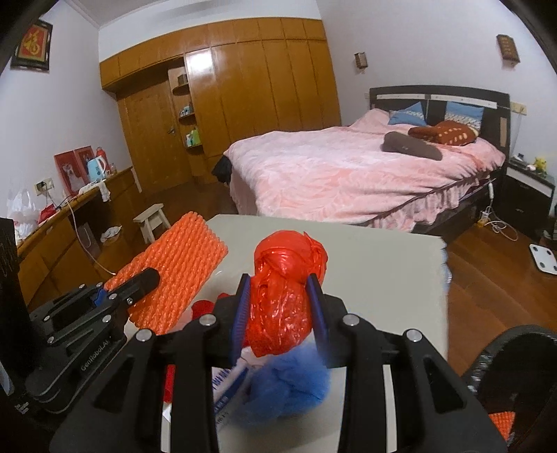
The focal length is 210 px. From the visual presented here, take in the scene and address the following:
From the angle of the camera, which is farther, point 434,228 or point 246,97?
point 246,97

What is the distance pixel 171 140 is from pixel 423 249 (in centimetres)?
366.1

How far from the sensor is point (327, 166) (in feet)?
2.356

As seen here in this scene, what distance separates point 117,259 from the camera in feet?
3.994

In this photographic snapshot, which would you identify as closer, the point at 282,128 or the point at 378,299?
the point at 378,299

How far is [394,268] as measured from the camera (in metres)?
0.305

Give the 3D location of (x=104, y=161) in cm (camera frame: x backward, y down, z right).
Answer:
(-130.0, -57.9, -150.3)

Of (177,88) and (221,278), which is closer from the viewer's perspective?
(221,278)

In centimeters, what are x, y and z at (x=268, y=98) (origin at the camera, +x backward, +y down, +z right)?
(-271.7, -190.3, -15.9)

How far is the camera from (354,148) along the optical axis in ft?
3.348

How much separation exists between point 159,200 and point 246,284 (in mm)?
3300

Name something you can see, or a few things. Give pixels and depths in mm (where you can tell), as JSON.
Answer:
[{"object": "wooden desk", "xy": [70, 223]}, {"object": "blue fluffy scrap", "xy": [289, 380], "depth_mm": 156}, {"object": "wooden wardrobe", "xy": [244, 87], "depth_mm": 2527}, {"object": "printed packet", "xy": [226, 383], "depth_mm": 149}, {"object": "small stool", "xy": [151, 220], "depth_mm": 1655}, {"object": "pink bed", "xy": [348, 167], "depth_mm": 718}]

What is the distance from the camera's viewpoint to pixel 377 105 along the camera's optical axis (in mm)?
2228

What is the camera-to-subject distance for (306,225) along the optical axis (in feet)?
1.531

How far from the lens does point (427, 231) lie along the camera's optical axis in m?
0.754

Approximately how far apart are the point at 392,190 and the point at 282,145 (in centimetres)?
83.6

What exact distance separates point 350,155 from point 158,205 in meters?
1.657

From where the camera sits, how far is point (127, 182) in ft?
5.711
